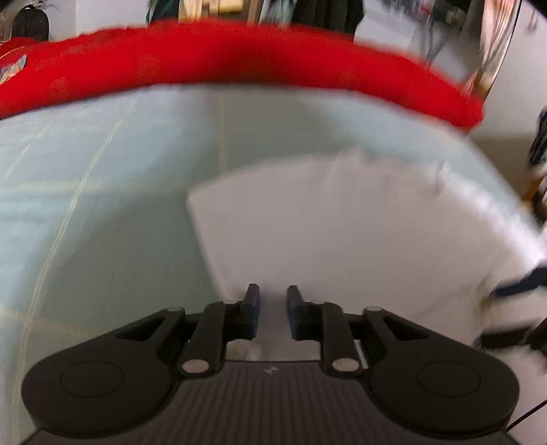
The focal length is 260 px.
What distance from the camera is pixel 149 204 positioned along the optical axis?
0.684 ft

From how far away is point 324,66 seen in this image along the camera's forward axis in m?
0.438

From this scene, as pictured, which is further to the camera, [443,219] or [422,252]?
[443,219]

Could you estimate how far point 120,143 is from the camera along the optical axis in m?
0.264

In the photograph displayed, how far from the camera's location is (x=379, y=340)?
73 mm

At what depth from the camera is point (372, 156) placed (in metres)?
0.339

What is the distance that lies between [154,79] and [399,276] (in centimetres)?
48.6

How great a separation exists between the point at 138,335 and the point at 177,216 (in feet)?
0.461

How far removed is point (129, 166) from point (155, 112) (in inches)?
5.54

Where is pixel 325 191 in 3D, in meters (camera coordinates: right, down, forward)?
(0.052, -0.040, 0.247)

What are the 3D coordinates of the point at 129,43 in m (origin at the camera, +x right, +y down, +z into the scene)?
(-0.280, -0.369, 0.339)

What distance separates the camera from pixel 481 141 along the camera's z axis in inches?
48.93

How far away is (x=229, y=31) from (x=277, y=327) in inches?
21.41

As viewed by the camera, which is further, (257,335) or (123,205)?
(123,205)

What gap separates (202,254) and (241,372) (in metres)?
0.133

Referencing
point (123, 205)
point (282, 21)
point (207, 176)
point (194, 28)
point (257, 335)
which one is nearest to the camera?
point (257, 335)

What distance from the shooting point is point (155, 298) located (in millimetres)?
153

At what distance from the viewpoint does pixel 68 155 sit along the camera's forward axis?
0.237 metres

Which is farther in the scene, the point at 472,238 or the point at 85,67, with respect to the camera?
the point at 85,67

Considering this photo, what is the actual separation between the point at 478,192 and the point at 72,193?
628mm

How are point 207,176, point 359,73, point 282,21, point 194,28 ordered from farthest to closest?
point 282,21 → point 359,73 → point 194,28 → point 207,176

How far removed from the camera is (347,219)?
0.224 metres

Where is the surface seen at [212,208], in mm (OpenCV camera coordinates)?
(-49, -19, 205)
